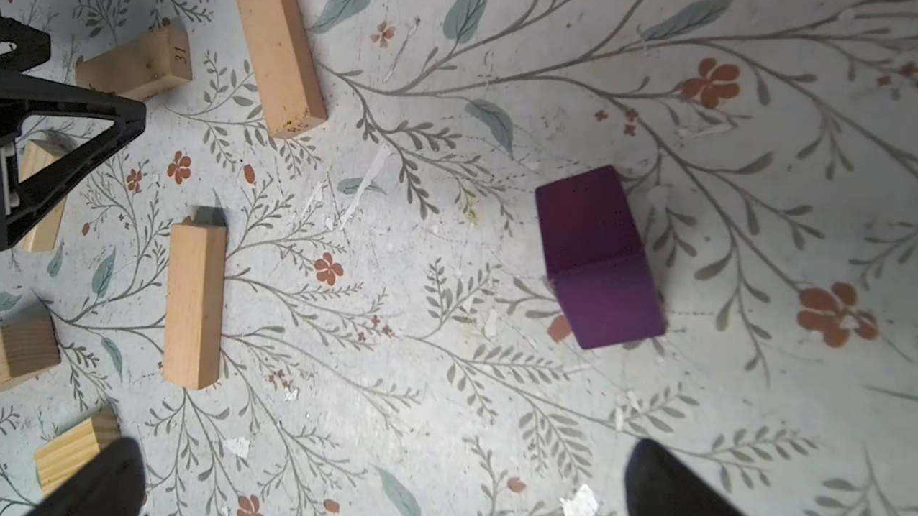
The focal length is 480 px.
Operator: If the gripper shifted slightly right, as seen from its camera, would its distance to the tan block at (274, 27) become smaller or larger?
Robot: larger
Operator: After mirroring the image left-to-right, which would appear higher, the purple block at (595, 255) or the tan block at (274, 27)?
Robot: the tan block
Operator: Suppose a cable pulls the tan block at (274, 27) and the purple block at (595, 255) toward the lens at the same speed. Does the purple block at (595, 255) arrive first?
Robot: yes
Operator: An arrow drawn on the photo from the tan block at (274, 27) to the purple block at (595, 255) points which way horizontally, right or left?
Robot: right
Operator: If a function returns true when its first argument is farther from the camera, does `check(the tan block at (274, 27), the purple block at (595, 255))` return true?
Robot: yes
